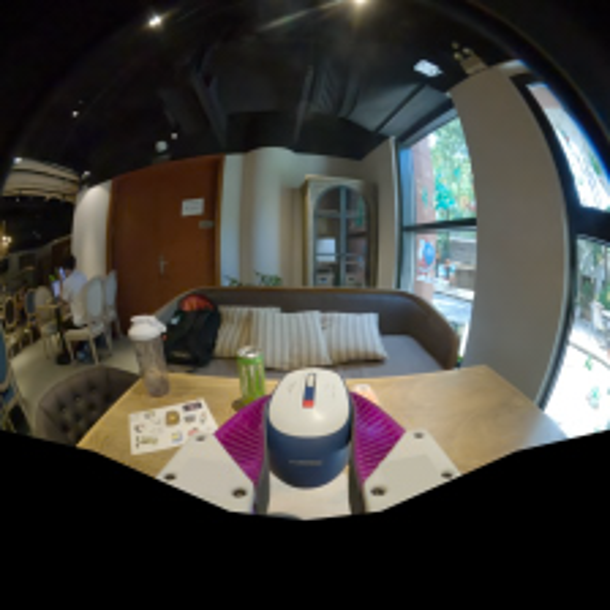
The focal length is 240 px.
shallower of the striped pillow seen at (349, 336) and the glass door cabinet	striped pillow
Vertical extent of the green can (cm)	15.2
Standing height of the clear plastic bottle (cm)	20.1
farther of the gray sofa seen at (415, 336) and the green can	gray sofa
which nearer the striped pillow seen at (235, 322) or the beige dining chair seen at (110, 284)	striped pillow
